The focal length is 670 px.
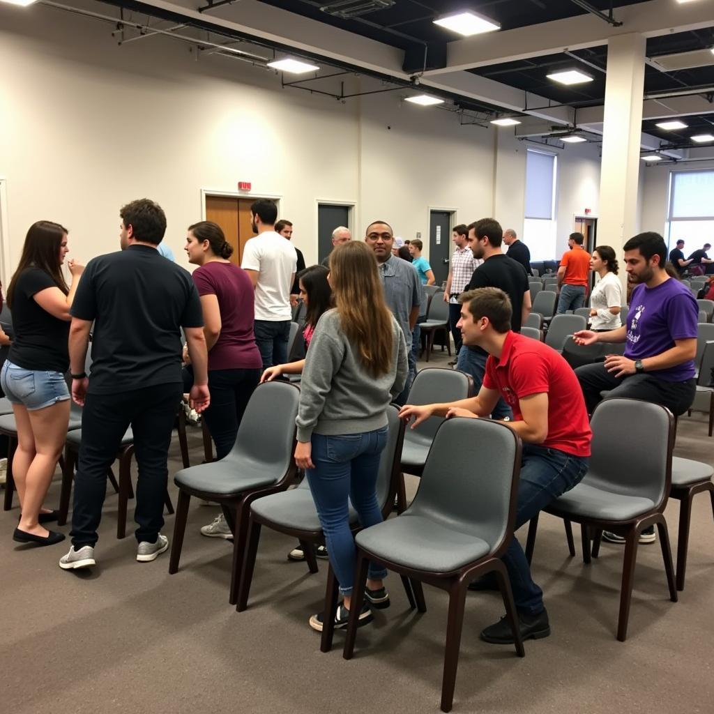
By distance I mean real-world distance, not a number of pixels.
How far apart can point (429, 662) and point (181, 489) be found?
1203 mm

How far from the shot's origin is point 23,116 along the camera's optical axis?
22.3ft

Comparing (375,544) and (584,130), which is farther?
(584,130)

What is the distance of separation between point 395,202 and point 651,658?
9811 millimetres

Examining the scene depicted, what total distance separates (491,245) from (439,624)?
2365 millimetres

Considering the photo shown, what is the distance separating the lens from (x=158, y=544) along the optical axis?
3.01 metres

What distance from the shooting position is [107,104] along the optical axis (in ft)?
24.5

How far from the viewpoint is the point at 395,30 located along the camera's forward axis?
8.48 m

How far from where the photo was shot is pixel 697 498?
12.1ft

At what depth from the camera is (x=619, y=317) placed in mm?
5930

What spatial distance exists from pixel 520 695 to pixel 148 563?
5.55ft

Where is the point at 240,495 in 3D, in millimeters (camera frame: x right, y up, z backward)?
(-458, -546, -2627)

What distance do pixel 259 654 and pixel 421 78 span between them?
8.88m

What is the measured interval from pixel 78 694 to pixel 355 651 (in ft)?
2.91

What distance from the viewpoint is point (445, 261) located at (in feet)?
42.8

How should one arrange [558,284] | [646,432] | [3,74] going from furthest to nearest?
[558,284]
[3,74]
[646,432]

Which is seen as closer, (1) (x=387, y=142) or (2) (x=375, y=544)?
(2) (x=375, y=544)

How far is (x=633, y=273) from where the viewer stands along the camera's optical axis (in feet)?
10.2

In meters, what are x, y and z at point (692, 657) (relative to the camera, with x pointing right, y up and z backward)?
(1.13, -1.01, -2.24)

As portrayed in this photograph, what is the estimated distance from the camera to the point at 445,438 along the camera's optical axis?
2344 millimetres

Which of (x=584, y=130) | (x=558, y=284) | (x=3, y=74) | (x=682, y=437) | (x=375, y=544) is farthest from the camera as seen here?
(x=584, y=130)

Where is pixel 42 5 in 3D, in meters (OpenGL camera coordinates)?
(-3.19, 3.57, -6.77)

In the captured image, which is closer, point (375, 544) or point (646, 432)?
point (375, 544)
